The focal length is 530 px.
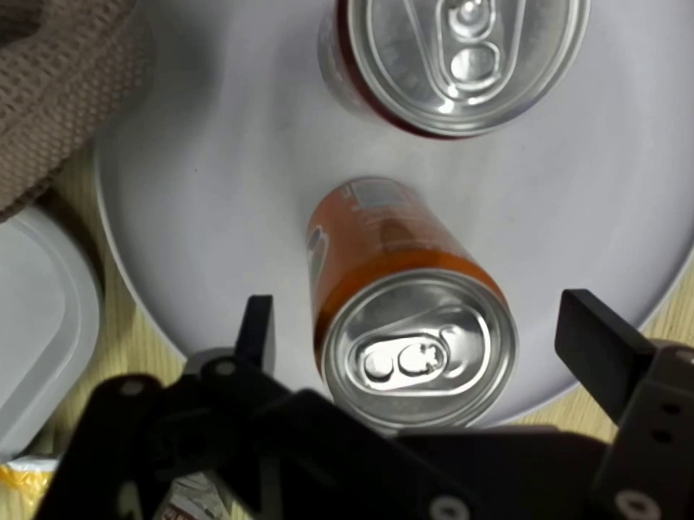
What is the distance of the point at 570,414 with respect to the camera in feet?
0.960

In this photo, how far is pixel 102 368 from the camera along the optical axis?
252 mm

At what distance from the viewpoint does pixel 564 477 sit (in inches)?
3.36

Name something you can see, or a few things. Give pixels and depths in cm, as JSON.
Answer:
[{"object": "plate", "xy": [617, 188], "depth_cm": 24.5}]

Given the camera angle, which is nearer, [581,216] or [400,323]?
[400,323]

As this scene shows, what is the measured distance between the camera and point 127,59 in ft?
0.557

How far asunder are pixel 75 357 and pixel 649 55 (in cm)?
27.9

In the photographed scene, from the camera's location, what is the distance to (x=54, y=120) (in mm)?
164

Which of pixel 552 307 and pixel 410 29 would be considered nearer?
pixel 410 29

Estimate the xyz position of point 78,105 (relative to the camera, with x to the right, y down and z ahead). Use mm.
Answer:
(-87, -50, 165)

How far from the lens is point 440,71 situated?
0.397ft

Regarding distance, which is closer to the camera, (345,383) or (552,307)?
(345,383)

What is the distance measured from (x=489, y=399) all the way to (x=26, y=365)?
0.213 metres

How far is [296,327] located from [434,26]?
0.164 meters

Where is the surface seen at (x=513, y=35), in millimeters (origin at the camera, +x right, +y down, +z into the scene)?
(37, -50, 120)

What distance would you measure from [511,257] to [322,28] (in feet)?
0.437

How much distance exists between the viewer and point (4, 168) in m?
0.168

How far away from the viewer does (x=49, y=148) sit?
0.551 ft
